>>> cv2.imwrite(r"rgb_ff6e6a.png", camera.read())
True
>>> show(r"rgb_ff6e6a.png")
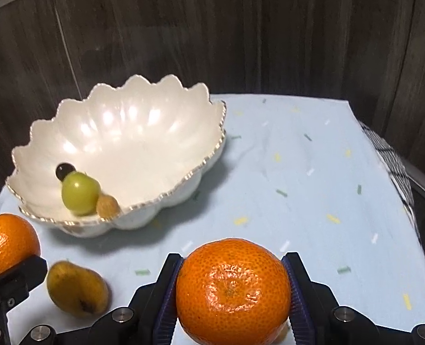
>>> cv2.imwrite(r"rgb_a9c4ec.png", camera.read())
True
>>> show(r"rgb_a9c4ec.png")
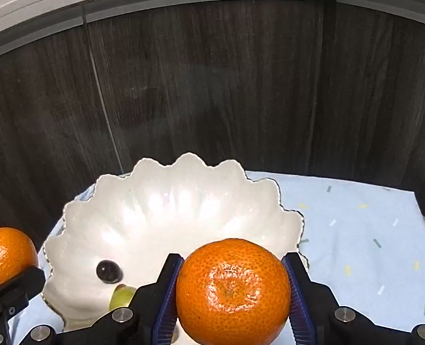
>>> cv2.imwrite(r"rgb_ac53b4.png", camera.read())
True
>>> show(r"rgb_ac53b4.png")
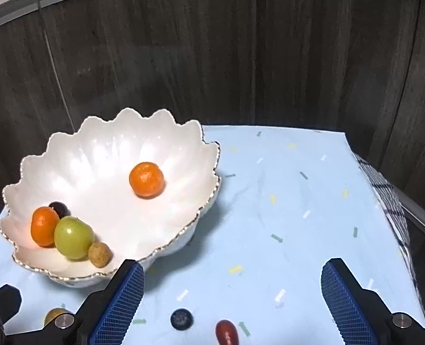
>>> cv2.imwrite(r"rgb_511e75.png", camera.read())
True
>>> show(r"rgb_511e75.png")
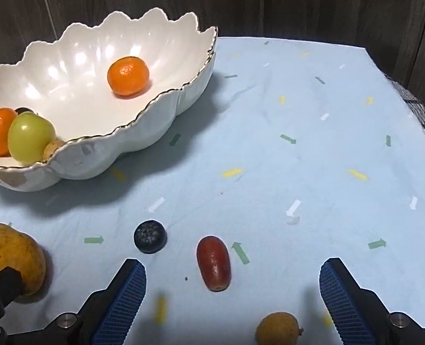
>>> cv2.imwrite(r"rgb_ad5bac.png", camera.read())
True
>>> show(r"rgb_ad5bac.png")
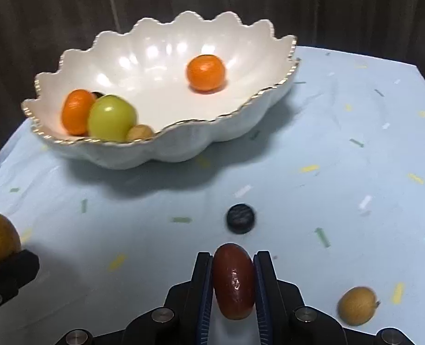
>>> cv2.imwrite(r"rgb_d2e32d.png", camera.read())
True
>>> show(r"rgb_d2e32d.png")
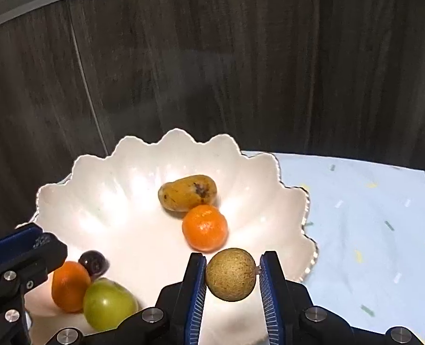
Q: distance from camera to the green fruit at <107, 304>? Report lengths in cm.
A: The camera sees the green fruit at <107, 304> at a depth of 19.6 cm.
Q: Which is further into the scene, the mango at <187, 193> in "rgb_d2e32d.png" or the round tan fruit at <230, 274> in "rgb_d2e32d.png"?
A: Comparing the round tan fruit at <230, 274> in "rgb_d2e32d.png" and the mango at <187, 193> in "rgb_d2e32d.png", the more distant object is the mango.
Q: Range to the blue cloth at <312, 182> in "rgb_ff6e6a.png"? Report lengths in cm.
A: The camera sees the blue cloth at <312, 182> in "rgb_ff6e6a.png" at a depth of 32.3 cm.
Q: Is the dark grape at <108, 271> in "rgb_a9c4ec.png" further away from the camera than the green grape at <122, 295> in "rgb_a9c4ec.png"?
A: Yes.
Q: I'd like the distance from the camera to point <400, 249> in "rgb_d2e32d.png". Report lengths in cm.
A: The distance between the lens and point <400, 249> in "rgb_d2e32d.png" is 25.2 cm.
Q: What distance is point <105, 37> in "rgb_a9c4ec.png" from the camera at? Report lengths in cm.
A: Point <105, 37> in "rgb_a9c4ec.png" has a depth from the camera of 38.7 cm.
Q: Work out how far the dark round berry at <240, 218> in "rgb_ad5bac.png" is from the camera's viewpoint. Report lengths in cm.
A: The dark round berry at <240, 218> in "rgb_ad5bac.png" appears at a camera distance of 19.2 cm.
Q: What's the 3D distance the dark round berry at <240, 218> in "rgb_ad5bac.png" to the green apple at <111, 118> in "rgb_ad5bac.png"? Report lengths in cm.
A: As the crow flies, the dark round berry at <240, 218> in "rgb_ad5bac.png" to the green apple at <111, 118> in "rgb_ad5bac.png" is 14.1 cm.
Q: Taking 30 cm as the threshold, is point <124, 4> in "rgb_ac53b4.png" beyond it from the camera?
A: Yes.
